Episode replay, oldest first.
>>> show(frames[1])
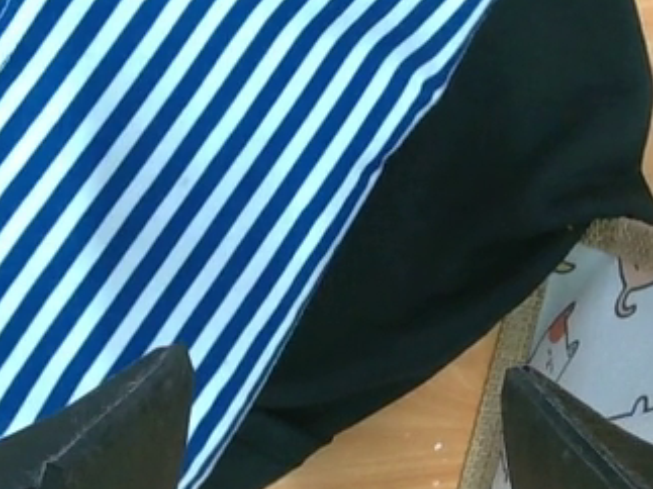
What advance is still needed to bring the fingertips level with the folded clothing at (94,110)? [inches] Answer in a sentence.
The remaining forward travel before the fingers are even with the folded clothing at (94,110) is 3.1 in.
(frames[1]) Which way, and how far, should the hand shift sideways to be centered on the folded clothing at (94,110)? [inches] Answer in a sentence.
The side-to-side move that centers the gripper on the folded clothing at (94,110) is 2.6 in left.
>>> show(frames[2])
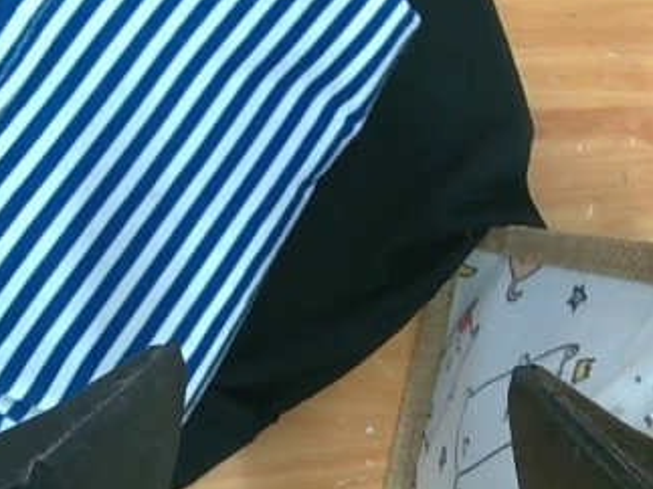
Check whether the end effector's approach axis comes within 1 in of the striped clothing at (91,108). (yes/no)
No
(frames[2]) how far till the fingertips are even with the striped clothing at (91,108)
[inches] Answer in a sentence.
The striped clothing at (91,108) lies ahead of the gripper tips, along the gripper axis, by 4.7 in.
